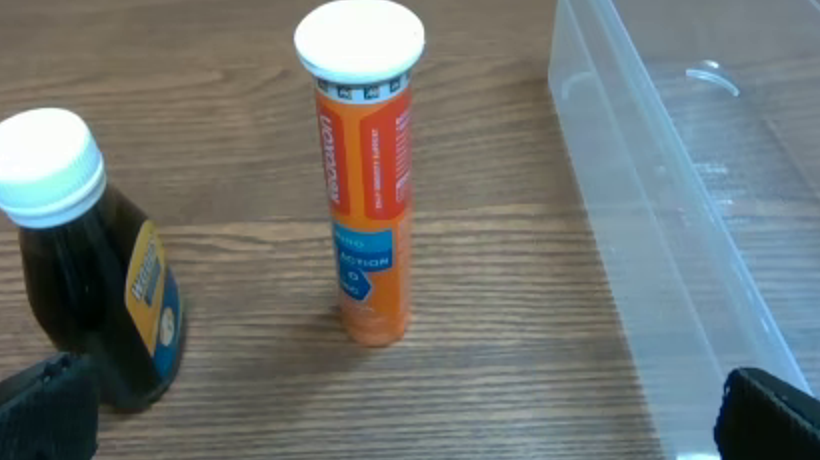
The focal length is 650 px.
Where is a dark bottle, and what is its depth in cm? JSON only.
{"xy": [105, 297], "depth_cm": 19.6}
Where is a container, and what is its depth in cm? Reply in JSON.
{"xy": [807, 267], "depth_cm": 28.2}
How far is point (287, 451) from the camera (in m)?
0.226
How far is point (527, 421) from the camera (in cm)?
23.3
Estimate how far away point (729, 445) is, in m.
0.093
